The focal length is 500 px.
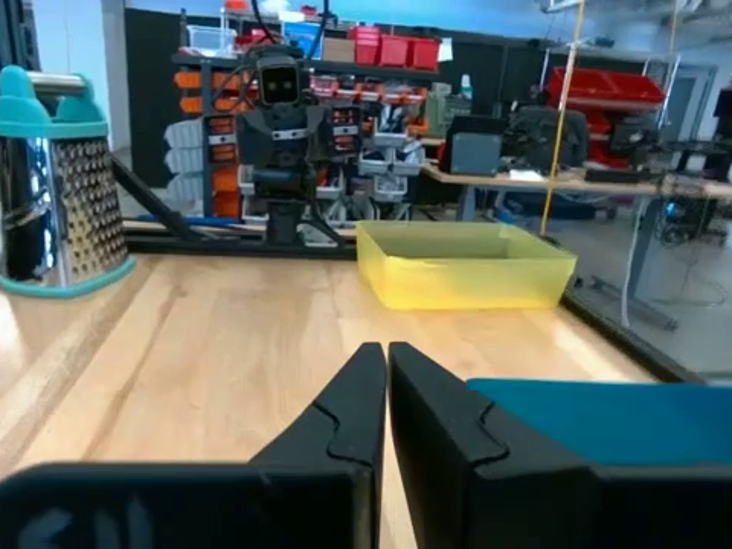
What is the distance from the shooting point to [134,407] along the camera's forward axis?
0.338 meters

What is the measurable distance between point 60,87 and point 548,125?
2.641 meters

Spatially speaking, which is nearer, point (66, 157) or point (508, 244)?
point (66, 157)

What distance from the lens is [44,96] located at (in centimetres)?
48.9

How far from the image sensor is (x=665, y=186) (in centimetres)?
252.4

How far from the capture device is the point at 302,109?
1.847 feet

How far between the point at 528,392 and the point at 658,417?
0.346 ft

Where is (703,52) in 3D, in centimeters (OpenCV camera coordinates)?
(291.4, -192.1, 443.0)

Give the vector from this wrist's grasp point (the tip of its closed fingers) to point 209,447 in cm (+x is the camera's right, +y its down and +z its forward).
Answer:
(-10.6, 9.5, 20.7)

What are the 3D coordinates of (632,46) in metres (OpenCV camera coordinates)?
(2.222, -1.912, 4.254)

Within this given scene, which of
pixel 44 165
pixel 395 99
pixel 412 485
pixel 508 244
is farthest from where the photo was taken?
pixel 395 99

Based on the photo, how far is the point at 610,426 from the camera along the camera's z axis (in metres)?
0.356

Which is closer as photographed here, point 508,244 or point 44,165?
point 44,165

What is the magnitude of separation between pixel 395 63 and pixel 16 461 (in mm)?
2316

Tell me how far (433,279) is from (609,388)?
0.238m

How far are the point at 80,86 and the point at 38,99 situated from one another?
0.056 metres

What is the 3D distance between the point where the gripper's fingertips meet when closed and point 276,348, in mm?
345

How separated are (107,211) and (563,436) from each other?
50.7 cm

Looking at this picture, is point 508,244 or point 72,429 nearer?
point 72,429

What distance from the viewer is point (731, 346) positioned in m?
2.662

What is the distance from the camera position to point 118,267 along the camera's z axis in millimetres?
545

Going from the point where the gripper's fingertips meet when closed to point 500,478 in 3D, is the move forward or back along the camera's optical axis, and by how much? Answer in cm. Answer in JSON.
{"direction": "back", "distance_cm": 5.7}

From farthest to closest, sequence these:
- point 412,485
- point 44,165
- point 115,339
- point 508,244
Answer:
point 508,244 → point 44,165 → point 115,339 → point 412,485

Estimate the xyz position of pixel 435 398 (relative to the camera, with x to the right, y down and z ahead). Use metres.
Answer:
(0.011, 0.019, 0.077)

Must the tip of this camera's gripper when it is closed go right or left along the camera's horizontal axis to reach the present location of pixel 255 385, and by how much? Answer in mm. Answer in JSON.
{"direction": "left", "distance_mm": 92}

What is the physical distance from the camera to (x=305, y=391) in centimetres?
38.8

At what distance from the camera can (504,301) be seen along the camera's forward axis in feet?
1.954
